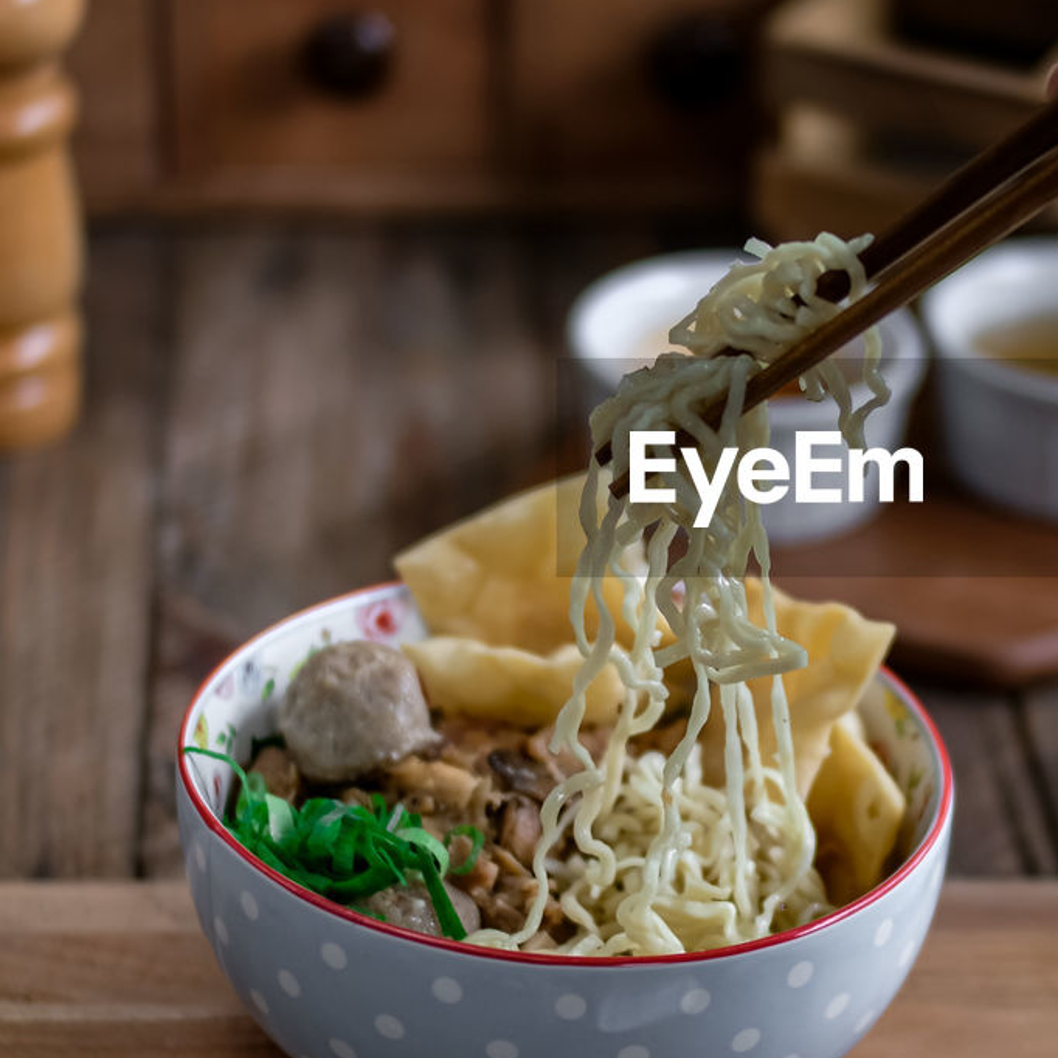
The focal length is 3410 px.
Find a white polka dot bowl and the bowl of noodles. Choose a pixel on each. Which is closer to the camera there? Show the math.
White polka dot bowl: at (540, 1007), depth ~ 61.8 cm
Bowl of noodles: at (574, 802), depth ~ 69.0 cm
Depths: 61.8 < 69.0
Closer to the camera: white polka dot bowl
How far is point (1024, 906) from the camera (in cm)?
76.5
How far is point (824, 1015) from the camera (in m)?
0.64
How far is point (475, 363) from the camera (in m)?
1.08
